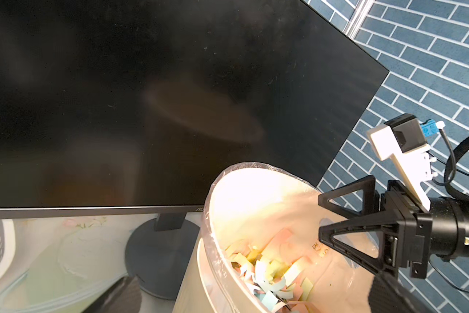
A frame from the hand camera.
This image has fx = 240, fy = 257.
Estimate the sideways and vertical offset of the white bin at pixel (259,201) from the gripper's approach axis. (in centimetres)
0.7 cm to the right, 18.1 cm down.
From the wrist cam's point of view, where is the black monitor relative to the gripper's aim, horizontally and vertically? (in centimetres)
13.2 cm to the left, 3.5 cm up.
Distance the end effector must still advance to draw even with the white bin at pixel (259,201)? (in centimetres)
26.0 cm.
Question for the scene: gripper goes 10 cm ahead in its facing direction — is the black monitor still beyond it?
Yes.
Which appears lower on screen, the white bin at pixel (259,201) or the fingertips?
The fingertips.
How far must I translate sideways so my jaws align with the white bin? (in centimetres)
0.7 cm to the right.
